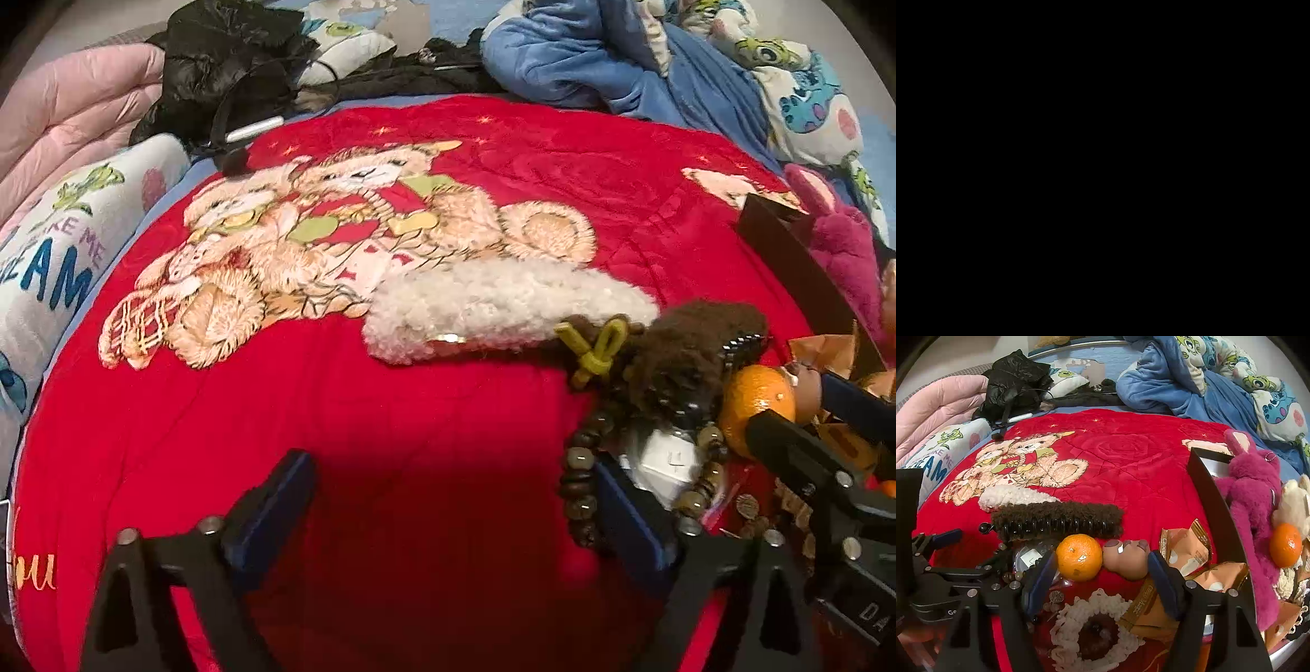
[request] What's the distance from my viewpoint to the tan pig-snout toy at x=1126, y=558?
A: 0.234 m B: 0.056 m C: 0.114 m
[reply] C
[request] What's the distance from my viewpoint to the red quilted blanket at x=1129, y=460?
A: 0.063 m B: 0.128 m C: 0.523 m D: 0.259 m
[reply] D
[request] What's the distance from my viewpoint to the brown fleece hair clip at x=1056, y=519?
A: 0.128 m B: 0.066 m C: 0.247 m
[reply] A
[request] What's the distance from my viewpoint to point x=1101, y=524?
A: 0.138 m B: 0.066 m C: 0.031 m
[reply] A
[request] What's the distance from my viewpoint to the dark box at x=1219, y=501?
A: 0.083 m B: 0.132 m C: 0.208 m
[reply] B
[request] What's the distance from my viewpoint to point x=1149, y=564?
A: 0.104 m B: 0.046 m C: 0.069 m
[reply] A
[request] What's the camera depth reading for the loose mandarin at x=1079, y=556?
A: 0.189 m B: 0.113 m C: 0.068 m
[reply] B
